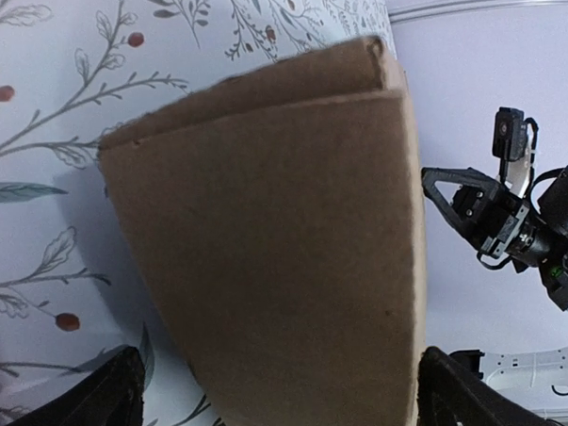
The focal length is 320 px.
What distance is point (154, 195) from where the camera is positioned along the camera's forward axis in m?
0.076

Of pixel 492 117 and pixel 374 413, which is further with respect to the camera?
pixel 492 117

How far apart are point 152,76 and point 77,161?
44 millimetres

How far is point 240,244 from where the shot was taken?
2.73 inches

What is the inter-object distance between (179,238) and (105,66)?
0.065 meters

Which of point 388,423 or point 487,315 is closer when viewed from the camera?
point 388,423

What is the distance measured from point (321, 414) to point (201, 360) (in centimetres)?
4.5

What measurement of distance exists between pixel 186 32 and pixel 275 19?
88 mm

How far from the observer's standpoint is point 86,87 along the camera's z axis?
8.3cm

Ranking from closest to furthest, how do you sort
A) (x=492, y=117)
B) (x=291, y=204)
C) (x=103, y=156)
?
(x=291, y=204)
(x=103, y=156)
(x=492, y=117)

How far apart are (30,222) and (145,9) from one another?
0.089 m

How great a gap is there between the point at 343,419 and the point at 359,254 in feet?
0.198

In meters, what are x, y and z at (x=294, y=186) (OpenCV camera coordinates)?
(0.002, -0.005, 0.058)

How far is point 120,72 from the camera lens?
0.307 ft

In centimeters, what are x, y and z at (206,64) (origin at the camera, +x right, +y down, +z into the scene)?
(-3.5, -6.7, 13.1)

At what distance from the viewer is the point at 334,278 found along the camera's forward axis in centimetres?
6.3

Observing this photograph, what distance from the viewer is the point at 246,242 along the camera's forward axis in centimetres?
6.9

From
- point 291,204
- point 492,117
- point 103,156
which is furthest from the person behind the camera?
point 492,117

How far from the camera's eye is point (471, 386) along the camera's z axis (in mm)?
67

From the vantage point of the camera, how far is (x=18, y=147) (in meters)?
0.065

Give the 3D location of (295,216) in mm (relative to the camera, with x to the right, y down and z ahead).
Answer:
(2, 1, 61)

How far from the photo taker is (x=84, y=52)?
0.265 ft
